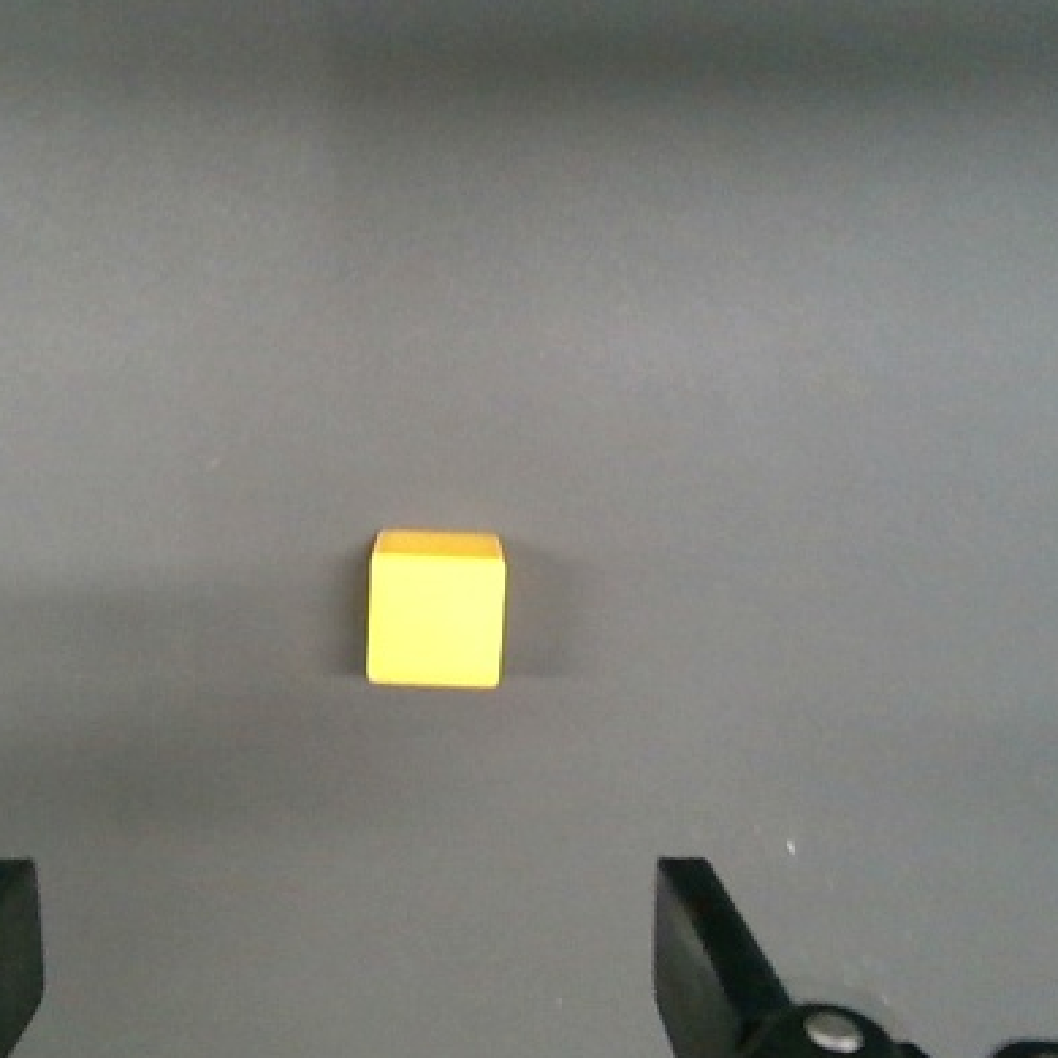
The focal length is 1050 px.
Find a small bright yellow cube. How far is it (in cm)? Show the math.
Location: (438, 587)
Opposite edges: (371, 606), (504, 612)
Apparent span = sqrt((504 - 371)^2 + (612 - 606)^2) = 133 px
Physical span: about 5.0 cm
Distance from the camera = focal length * physical span / apparent span = 1050 * 5.0 / 133 = 39.5 cm
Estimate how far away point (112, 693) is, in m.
0.456
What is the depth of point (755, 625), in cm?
44.2
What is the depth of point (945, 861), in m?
0.457
